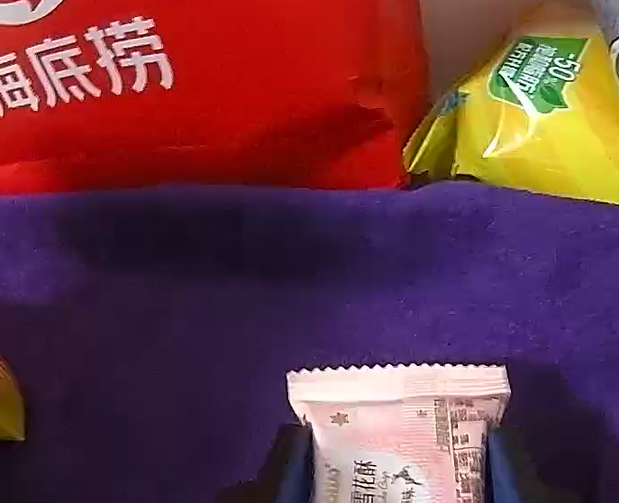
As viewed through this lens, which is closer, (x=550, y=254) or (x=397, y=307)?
(x=550, y=254)

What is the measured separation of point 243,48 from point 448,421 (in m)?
0.117

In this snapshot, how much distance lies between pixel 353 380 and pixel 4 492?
0.145 meters

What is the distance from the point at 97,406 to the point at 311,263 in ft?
0.304

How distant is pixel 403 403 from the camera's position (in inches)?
4.56

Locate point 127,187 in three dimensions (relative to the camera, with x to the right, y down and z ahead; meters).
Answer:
(-0.073, -0.026, 0.213)

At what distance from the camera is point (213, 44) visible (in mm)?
157

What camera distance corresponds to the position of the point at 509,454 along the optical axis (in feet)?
0.321

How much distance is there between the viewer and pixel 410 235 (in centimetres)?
17.3

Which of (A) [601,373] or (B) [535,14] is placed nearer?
(A) [601,373]

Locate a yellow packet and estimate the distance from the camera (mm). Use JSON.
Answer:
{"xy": [532, 119], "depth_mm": 171}

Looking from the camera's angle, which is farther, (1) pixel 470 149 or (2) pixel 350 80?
(1) pixel 470 149

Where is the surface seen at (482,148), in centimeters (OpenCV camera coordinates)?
(5.8, -3.6, 18.1)

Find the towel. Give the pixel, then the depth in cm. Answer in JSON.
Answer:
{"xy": [253, 299], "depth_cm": 19.5}

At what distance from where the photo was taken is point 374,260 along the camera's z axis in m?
0.179

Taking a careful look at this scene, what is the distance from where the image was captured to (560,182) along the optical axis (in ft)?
0.543

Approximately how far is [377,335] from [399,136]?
0.067 metres

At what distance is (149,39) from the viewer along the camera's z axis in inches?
6.23

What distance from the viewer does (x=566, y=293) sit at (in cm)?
14.7
